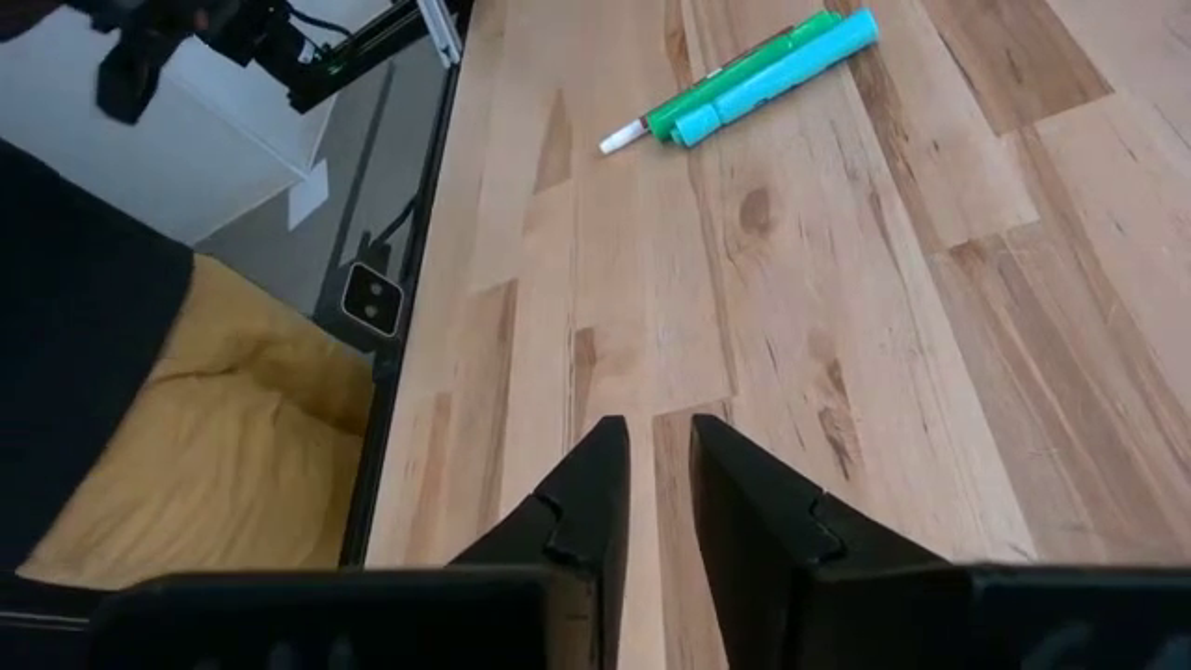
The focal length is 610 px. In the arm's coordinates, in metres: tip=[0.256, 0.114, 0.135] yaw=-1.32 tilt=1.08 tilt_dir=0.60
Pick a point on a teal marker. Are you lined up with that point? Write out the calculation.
Teal marker: pixel (853, 34)
Where the gripper would land, going straight down: (865, 592)
Gap right in the image ~ 0.064 m
Gap up in the image ~ 0.272 m
Image right, in the arm's axes = (cos(yaw), sin(yaw)) = (cos(-1.32), sin(-1.32)) = (0.248, -0.969)
Image up, in the arm's axes = (-sin(yaw), cos(yaw)) = (0.969, 0.248)
Move = gap right * image right + gap up * image up = 0.064 * (0.248, -0.969) + 0.272 * (0.969, 0.248) = (0.279, 0.005) m
Target = tip + move = (0.256, 0.114) + (0.279, 0.005) = (0.535, 0.119) m
Distance to move = sqrt(0.279**2 + 0.005**2) = 0.279 m
Lined up (within 0.02 m)? 0.279 >= 0.02, so no
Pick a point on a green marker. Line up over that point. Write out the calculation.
Green marker: pixel (795, 36)
Where the gripper would land, going straight down: (865, 592)
Gap right in the image ~ 0.038 m (measured parallel to the ground, though from here the point appears left of the landing spot)
Gap up in the image ~ 0.288 m
Image right, in the arm's axes = (cos(yaw), sin(yaw)) = (cos(-1.32), sin(-1.32)) = (0.248, -0.969)
Image up, in the arm's axes = (-sin(yaw), cos(yaw)) = (0.969, 0.248)
Move = gap right * image right + gap up * image up = 0.038 * (0.248, -0.969) + 0.288 * (0.969, 0.248) = (0.288, 0.035) m
Target = tip + move = (0.256, 0.114) + (0.288, 0.035) = (0.544, 0.149) m
Distance to move = sqrt(0.288**2 + 0.035**2) = 0.290 m
Lined up already (within 0.02 m)? 0.290 >= 0.02, so no
